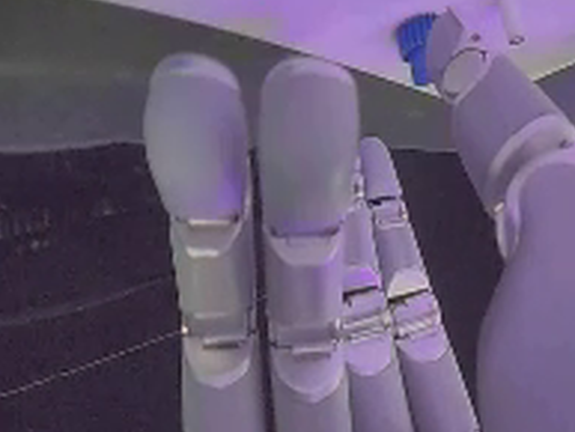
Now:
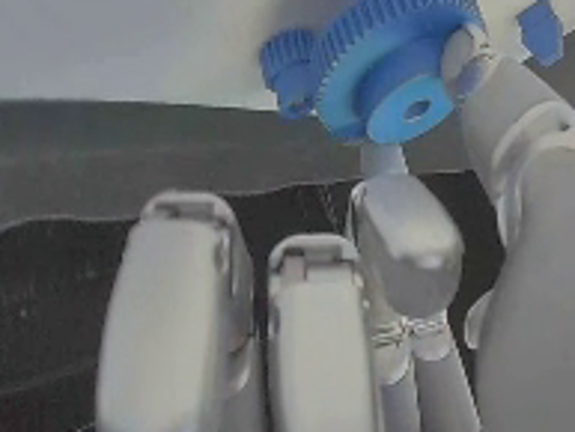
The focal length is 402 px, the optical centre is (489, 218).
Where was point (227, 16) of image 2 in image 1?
out of view
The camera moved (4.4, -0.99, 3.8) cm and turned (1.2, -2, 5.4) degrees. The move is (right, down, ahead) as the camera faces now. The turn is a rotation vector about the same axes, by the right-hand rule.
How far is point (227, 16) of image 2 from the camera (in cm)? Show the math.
Match in image 1: out of view, so can't triangulate
Estimated depth ~ 10.5 cm
